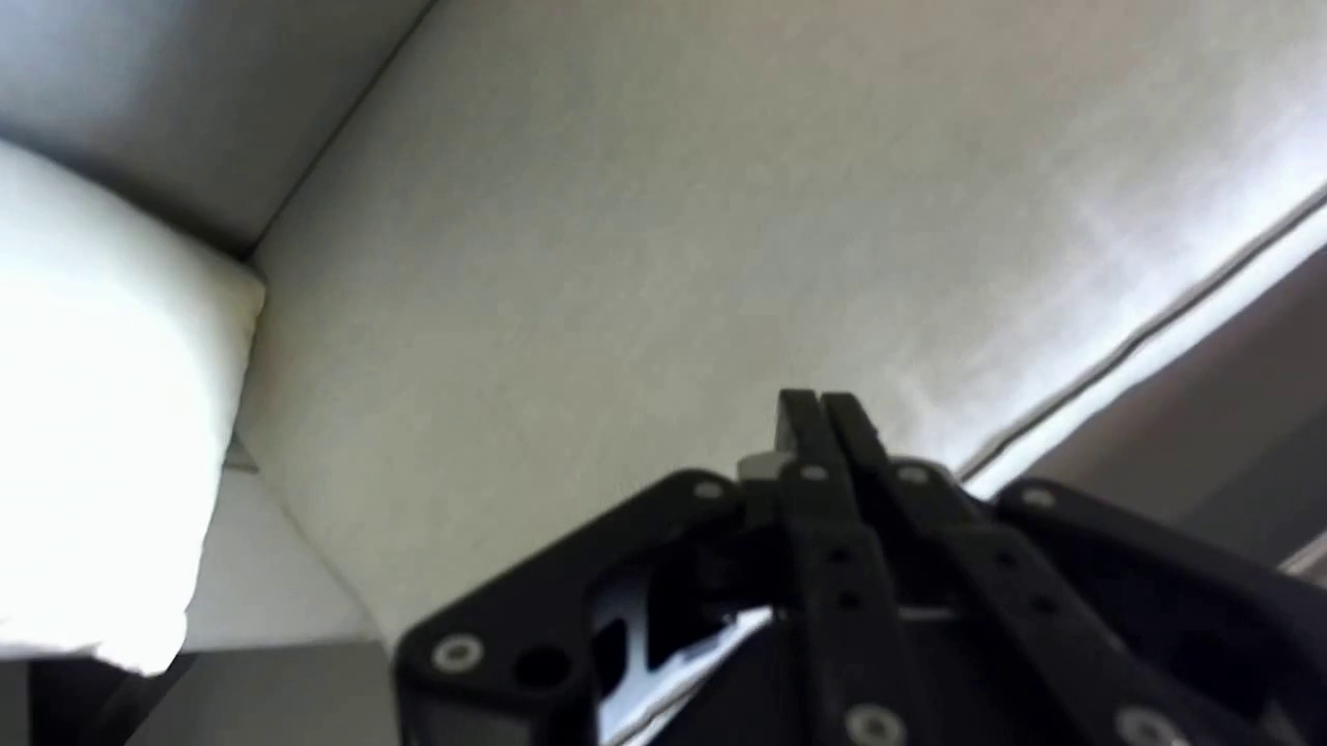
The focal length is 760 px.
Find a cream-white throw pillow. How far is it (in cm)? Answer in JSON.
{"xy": [131, 307], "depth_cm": 42.3}
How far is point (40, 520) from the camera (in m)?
0.38
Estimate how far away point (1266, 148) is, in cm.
34.2
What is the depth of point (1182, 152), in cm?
34.6
